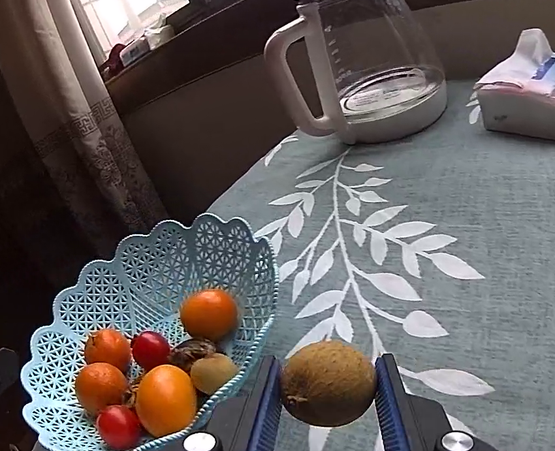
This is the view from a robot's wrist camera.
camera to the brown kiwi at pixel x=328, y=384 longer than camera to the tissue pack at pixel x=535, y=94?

no

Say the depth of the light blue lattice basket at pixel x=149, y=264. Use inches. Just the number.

14

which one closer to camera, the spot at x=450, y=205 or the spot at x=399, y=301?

spot at x=399, y=301

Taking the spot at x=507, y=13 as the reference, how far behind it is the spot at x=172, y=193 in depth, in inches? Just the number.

26

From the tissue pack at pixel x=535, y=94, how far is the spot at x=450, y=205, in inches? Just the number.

6

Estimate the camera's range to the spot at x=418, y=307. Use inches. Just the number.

9

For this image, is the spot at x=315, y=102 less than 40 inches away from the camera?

yes

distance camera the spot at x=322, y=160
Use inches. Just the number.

18

